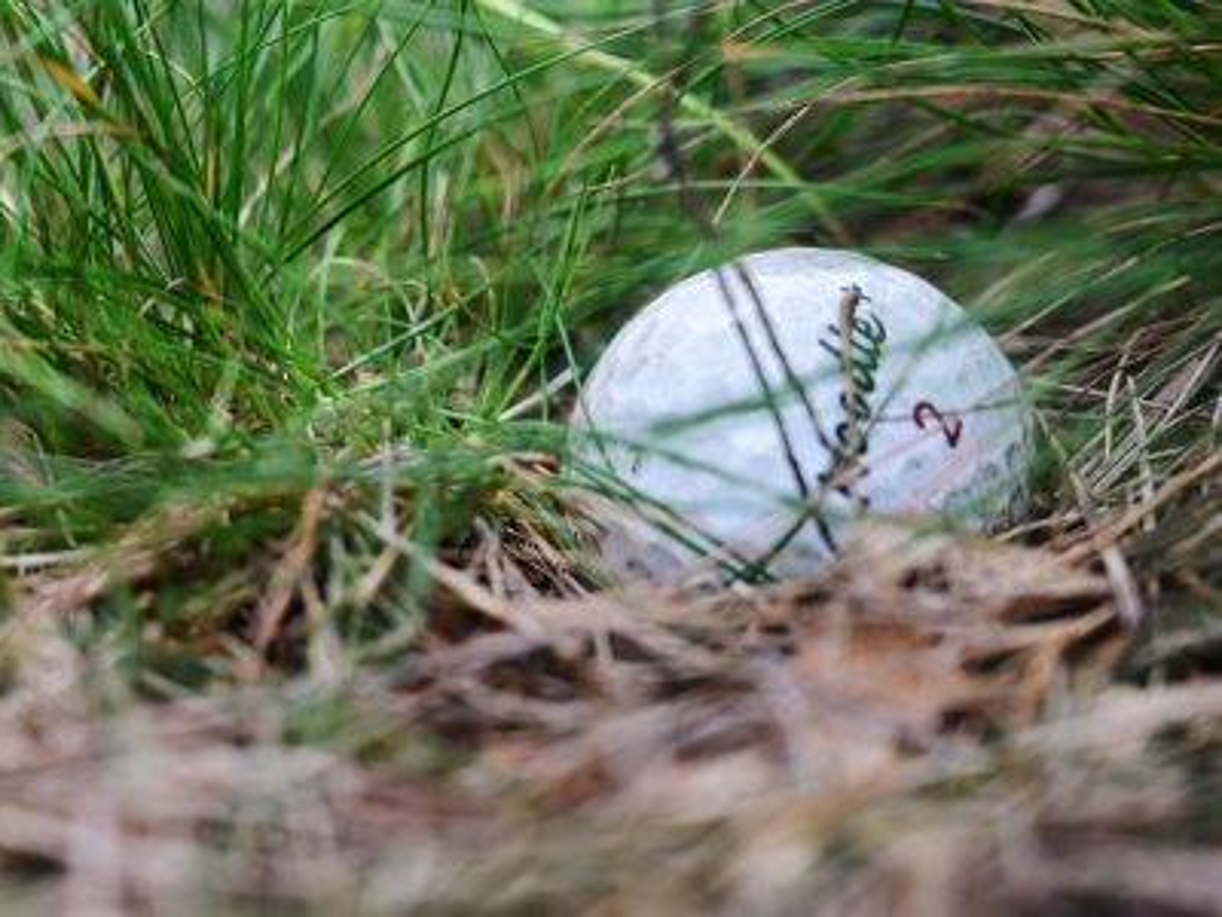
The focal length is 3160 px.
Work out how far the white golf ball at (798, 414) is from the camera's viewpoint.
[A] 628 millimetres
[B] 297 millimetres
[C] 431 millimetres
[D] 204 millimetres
B
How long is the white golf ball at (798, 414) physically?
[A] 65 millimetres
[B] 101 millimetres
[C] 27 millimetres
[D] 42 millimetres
D
